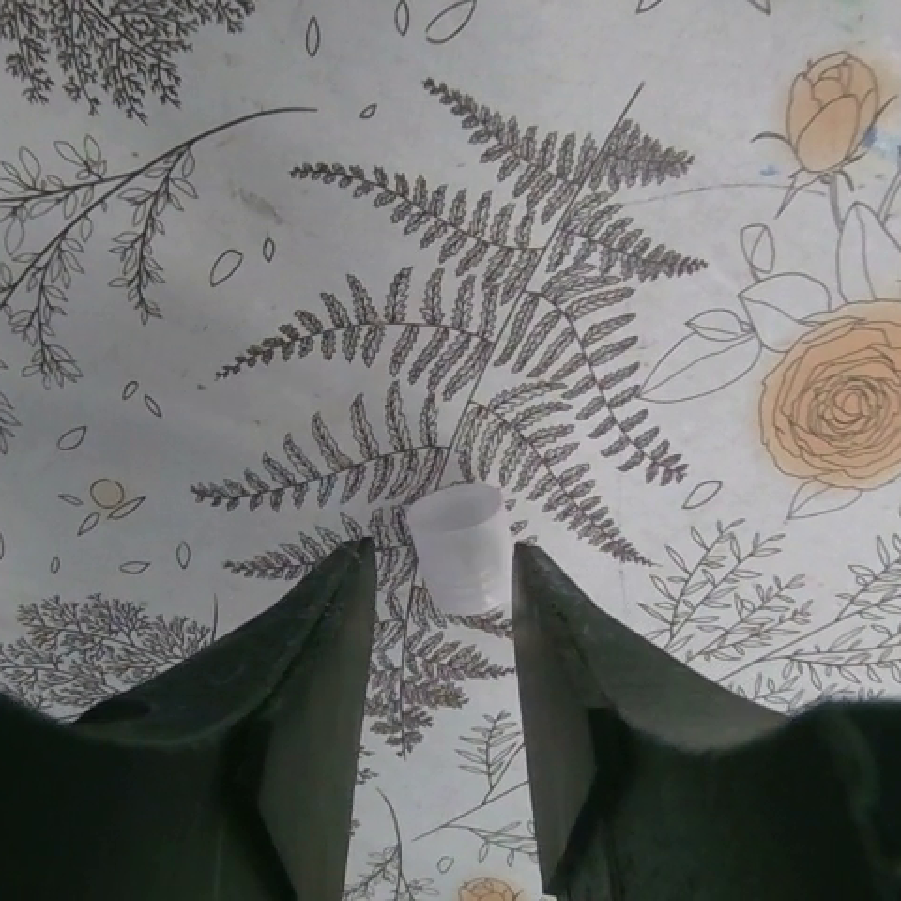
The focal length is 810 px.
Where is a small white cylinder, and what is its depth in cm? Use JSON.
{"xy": [458, 520], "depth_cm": 17.0}
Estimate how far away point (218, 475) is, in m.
0.173
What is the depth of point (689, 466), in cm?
17.2
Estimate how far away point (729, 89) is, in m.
0.139
